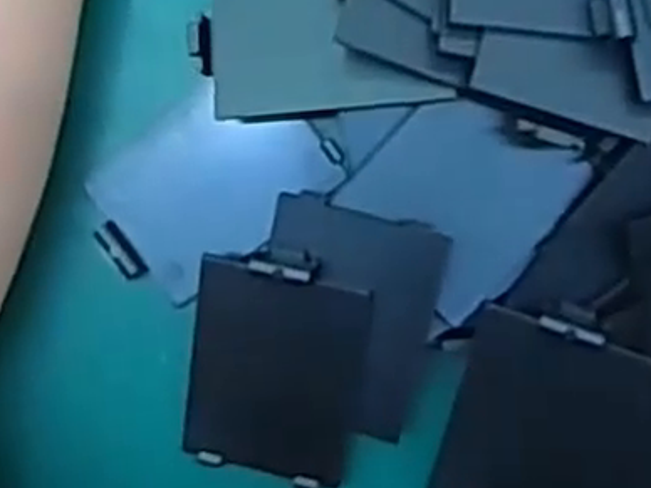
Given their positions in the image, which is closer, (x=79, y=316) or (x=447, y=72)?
(x=447, y=72)

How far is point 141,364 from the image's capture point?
0.321 metres

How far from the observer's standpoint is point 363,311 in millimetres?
298

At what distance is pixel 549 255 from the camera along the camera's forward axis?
0.974 ft

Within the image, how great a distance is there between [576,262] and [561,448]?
51 mm

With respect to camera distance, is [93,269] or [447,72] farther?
[93,269]

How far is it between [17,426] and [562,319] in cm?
14.7

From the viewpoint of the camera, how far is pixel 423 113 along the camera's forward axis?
30.8 cm

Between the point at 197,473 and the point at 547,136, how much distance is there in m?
0.133

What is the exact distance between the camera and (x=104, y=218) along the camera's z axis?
317 millimetres

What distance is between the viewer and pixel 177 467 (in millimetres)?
321

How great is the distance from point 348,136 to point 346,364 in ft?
0.199

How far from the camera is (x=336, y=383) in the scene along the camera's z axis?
1.001ft

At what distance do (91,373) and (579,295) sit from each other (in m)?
0.132

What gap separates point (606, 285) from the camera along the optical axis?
296mm

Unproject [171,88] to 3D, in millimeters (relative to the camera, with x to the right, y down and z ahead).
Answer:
(-42, -42, 316)

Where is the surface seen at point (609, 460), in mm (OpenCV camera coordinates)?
(74, 57, 307)

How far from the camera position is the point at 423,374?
1.029 ft

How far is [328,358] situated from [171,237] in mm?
56

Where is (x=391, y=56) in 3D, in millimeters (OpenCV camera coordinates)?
(16, -46, 287)

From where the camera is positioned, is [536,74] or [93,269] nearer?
[536,74]
